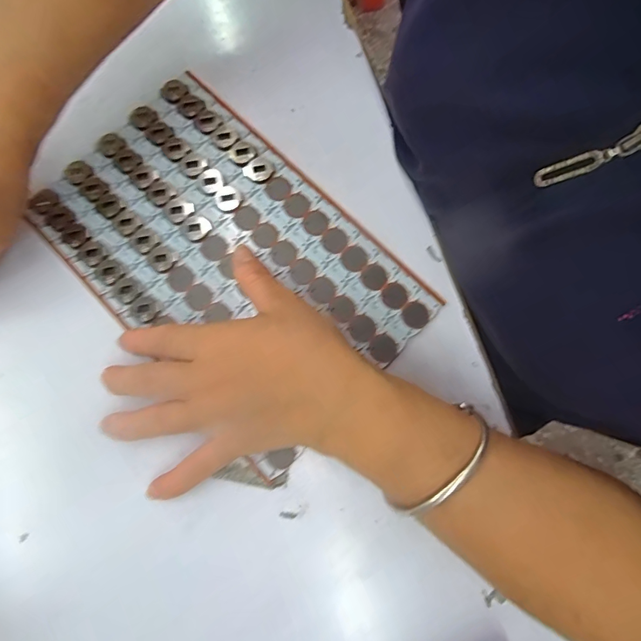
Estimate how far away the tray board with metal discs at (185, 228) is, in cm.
28.2
